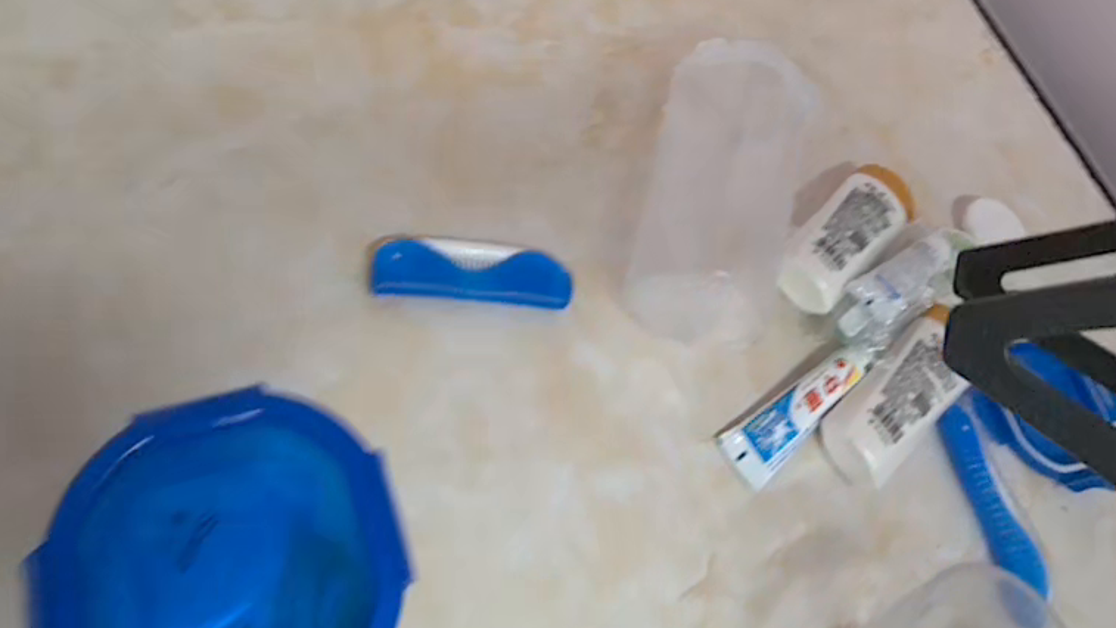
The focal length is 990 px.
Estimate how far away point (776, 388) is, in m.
0.52
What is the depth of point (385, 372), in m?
0.44
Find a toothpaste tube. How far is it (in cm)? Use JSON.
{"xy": [787, 409], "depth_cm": 49.8}
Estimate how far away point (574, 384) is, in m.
0.47
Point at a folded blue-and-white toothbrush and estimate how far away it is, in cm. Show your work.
Pixel: (471, 273)
Edges: (371, 264), (572, 281)
Span in pixels = √((572 − 371)² + (281 − 264)²) = 202 px
True span ≈ 9.7 cm
Distance from the camera = focal length × true span ÷ span in pixels = 990 × 9.7 ÷ 202 = 47.5 cm
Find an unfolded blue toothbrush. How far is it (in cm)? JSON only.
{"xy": [987, 494], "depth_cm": 51.8}
